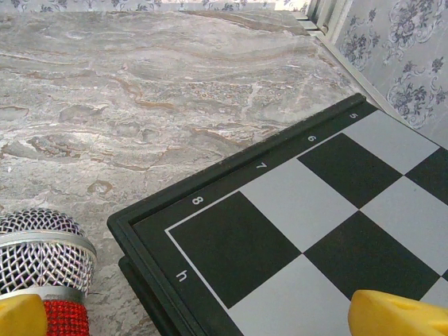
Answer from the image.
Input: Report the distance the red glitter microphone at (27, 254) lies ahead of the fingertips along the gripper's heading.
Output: About 21 millimetres
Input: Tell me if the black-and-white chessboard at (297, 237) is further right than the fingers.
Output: Yes
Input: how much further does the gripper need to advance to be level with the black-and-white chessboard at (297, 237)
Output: About 40 millimetres
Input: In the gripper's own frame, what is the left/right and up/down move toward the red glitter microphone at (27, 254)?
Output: Left 61 millimetres, up 4 millimetres
